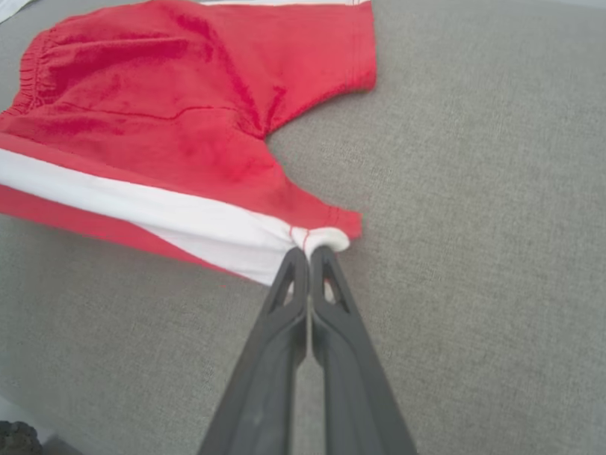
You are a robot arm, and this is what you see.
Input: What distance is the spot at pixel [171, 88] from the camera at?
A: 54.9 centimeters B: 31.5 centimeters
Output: B
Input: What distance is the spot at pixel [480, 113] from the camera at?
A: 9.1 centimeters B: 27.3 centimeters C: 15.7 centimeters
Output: B
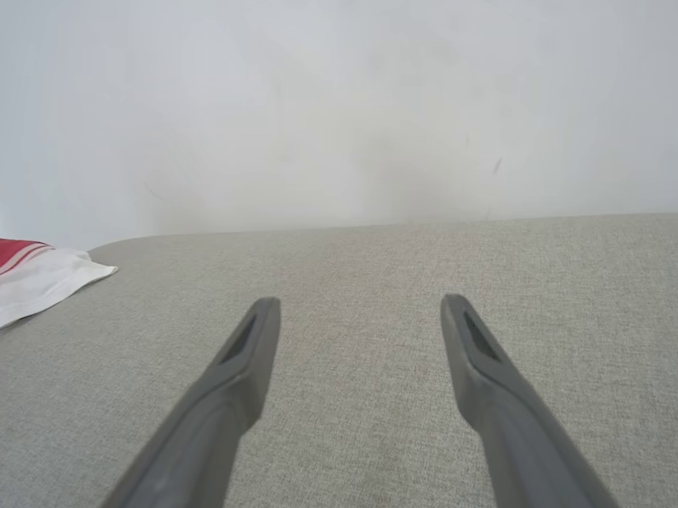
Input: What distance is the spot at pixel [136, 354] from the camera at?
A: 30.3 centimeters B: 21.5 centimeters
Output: A
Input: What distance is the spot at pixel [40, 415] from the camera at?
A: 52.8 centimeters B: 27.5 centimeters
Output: B
